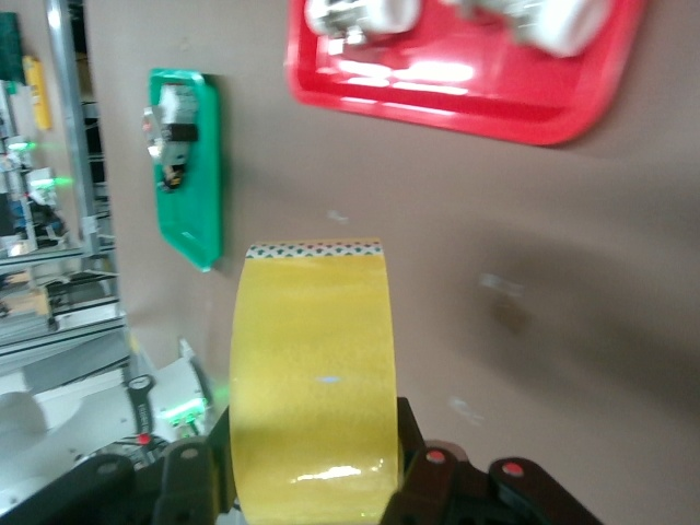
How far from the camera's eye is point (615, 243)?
0.274 m

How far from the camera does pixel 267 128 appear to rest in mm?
570

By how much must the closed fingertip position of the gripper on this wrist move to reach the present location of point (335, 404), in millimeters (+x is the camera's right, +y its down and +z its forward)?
(6, -19, -40)

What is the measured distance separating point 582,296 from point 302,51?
361 millimetres

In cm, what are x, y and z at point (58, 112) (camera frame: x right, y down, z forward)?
(-133.3, -68.9, 189.8)

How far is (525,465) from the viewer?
0.351 ft

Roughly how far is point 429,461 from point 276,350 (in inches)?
2.10

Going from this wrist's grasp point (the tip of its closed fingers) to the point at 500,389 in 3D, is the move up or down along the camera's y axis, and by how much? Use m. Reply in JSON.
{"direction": "down", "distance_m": 0.048}

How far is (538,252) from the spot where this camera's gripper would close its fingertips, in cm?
22.4

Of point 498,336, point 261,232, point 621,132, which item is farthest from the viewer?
point 261,232

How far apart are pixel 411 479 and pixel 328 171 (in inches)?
16.42

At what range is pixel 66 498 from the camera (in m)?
0.097

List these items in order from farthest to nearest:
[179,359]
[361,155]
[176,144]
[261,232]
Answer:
[179,359] > [176,144] > [261,232] > [361,155]

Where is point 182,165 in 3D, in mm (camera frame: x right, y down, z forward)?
(-320, -185, 791)

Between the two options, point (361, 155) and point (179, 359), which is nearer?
point (361, 155)

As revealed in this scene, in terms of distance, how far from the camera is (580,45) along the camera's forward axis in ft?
0.813

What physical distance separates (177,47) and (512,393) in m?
0.777

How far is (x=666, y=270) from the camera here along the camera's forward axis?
0.839ft

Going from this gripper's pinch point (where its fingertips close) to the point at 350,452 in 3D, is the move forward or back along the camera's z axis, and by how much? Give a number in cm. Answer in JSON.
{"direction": "back", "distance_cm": 4.1}

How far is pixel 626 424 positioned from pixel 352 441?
25.8 centimetres

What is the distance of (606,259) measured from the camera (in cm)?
28.0

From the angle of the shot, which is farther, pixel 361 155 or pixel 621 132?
pixel 361 155

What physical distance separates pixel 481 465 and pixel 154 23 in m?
0.926

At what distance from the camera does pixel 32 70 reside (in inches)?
81.12

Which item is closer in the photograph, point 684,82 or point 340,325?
point 340,325

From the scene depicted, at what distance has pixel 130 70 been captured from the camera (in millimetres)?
974

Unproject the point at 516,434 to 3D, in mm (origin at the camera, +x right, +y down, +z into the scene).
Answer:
(139, 145, 358)
